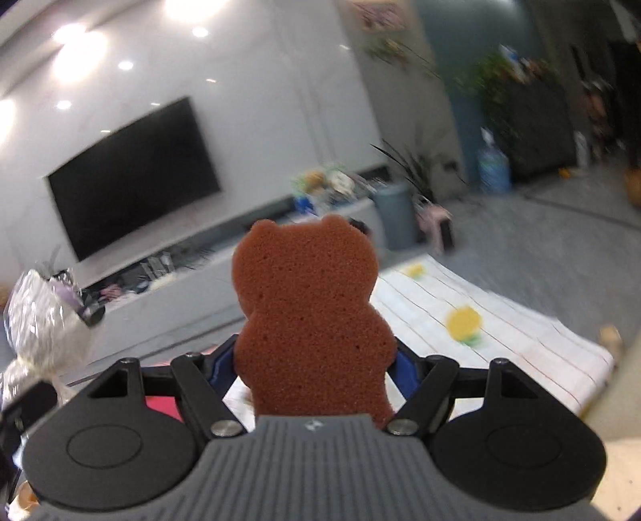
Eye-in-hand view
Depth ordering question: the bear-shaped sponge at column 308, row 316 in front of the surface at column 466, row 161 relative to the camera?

Yes

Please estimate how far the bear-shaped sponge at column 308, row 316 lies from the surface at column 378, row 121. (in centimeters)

224.0

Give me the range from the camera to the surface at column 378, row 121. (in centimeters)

200.2

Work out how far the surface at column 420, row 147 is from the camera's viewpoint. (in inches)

84.4

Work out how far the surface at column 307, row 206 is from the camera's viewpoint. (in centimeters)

202.2

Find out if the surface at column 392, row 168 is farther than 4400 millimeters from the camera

No

